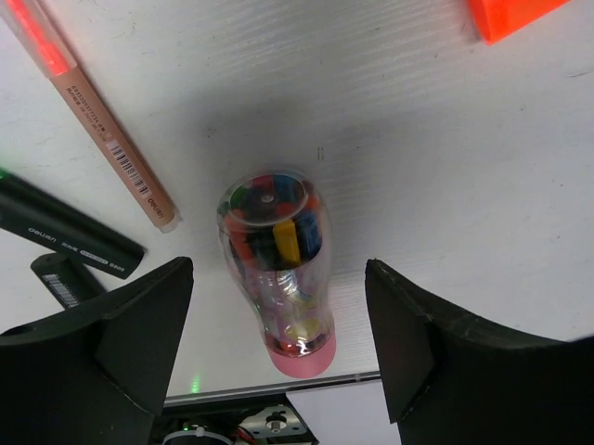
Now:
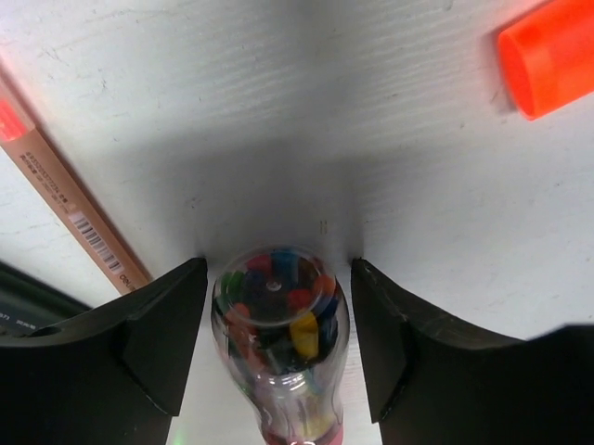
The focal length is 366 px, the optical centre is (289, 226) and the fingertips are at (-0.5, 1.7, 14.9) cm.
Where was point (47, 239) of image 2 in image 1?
[85, 170]
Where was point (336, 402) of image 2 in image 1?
[325, 312]
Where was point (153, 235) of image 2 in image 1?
[175, 164]
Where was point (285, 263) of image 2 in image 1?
[283, 184]
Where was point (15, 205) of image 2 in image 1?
[58, 139]
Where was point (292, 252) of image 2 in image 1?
[290, 176]
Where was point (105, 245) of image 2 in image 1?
[135, 171]
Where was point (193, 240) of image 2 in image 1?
[209, 168]
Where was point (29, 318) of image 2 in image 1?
[72, 241]
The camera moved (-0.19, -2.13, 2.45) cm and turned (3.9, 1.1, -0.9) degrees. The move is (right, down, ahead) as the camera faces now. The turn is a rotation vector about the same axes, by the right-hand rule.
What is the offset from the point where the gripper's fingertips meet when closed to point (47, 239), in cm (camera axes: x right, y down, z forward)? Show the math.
In image 1: (85, 170)
Lens distortion: small
With the camera's turn undone = (85, 170) rotated by (-3.9, -1.1, 0.9) degrees = (78, 192)
Parallax in y = 192 - 239 = -47 px
Pixels from centre = 192 - 226 = -34 px
Depth = (focal length · move down - pixels from centre · move ahead) / parallax = (366 · (-2.13) - (-34) · 2.45) / (-47) = (-779.58 - (-83.3)) / (-47) = -696.28 / (-47) = 14.8 cm
Right of the camera = (x - centre x) · depth / focal length = (47 - 289) · 14.8 / 366 = -9.8 cm
Down from the camera = (y - centre y) · depth / focal length = (239 - 226) · 14.8 / 366 = 0.5 cm
From the fingertips = (right, down, depth) - fingertips = (-9.8, 0.5, 14.8) - (-0.5, 1.7, 14.9) = (-9.3, -1.2, -0.1) cm
Is that point where the fingertips would close? no
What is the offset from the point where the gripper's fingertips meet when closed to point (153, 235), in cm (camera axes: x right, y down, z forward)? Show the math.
In image 1: (175, 164)
Lens distortion: small
With the camera's turn undone = (175, 164) rotated by (-3.9, -1.1, 0.9) degrees = (169, 187)
Parallax in y = 187 - 235 = -48 px
Pixels from centre = 187 - 226 = -39 px
Depth = (focal length · move down - pixels from centre · move ahead) / parallax = (366 · (-2.13) - (-39) · 2.45) / (-48) = (-779.58 - (-95.55)) / (-48) = -684.03 / (-48) = 14.3 cm
Right of the camera = (x - centre x) · depth / focal length = (153 - 289) · 14.3 / 366 = -5.3 cm
Down from the camera = (y - centre y) · depth / focal length = (235 - 226) · 14.3 / 366 = 0.4 cm
From the fingertips = (right, down, depth) - fingertips = (-5.3, 0.4, 14.3) - (-0.5, 1.7, 14.9) = (-4.8, -1.3, -0.6) cm
Is that point where the fingertips would close? maybe
